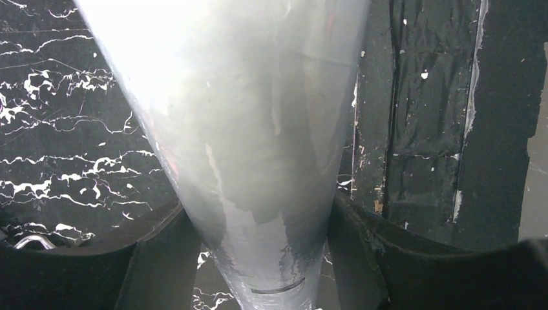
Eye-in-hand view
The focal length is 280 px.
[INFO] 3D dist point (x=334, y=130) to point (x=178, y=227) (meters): 0.065
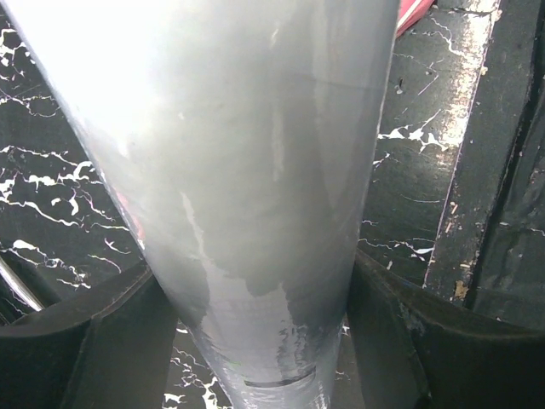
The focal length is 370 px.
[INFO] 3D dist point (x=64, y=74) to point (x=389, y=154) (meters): 0.238
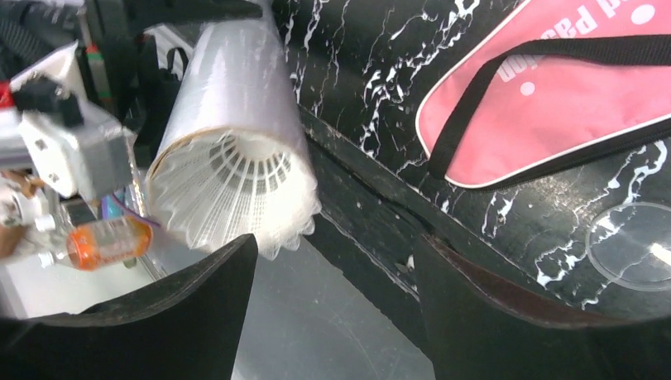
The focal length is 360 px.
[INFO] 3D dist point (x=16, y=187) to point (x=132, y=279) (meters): 1.440
